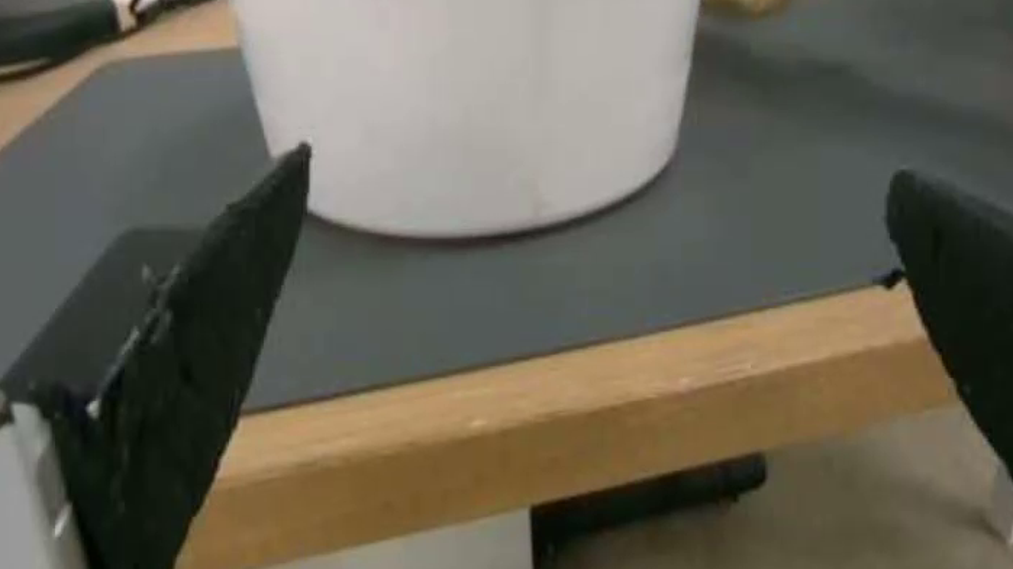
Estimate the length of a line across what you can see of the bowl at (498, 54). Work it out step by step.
Real size ≈ 18.0 cm
Opposite edges: (247, 67), (693, 44)
Size in pixels = √((693 − 247)² + (67 − 44)²) = 447 px
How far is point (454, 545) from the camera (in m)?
1.029
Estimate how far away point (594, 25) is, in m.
0.251
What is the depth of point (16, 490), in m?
0.067
